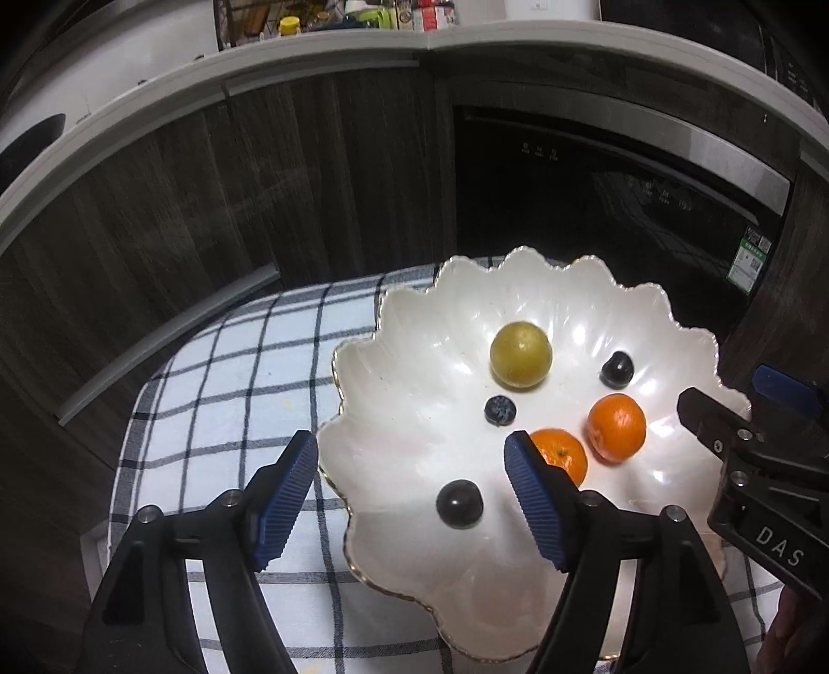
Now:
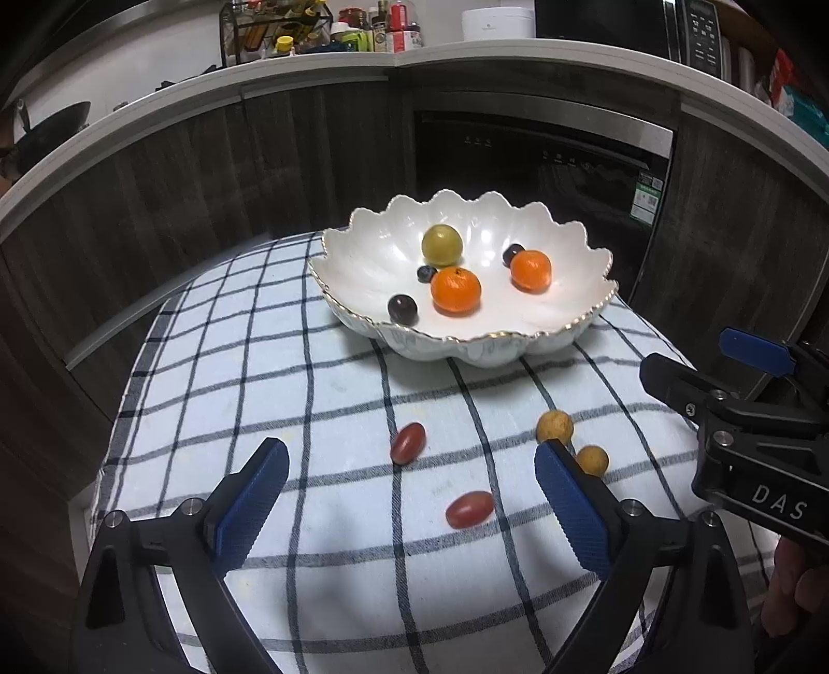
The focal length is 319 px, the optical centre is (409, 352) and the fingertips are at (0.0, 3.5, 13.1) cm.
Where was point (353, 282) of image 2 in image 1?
[389, 436]
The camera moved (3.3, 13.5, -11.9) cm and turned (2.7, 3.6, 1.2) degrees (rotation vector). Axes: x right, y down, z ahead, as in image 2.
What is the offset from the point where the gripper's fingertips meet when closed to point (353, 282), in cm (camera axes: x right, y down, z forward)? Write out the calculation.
Match in image 1: (389, 436)
Lens distortion: small
Corrected for the turn = (389, 436) rotated by (-2.7, -3.6, -1.2) degrees = (370, 453)
Parallax in y = 453 - 282 = 171 px
Pixels from centre = 453 - 352 = 101 px
Depth = (focal length * move down - pixels from centre * move ahead) / parallax = (319 * 13.5 - 101 * (-11.9)) / 171 = (4306.5 - (-1201.9)) / 171 = 5508.4 / 171 = 32.2 cm
Right of the camera ~ -5.8 cm
Down from the camera ~ -7.3 cm
From the fingertips = (right, down, depth) - fingertips = (-5.8, -7.3, 32.2) - (0.0, 3.5, 13.1) = (-5.8, -10.8, 19.1) cm
Between the fingers? no
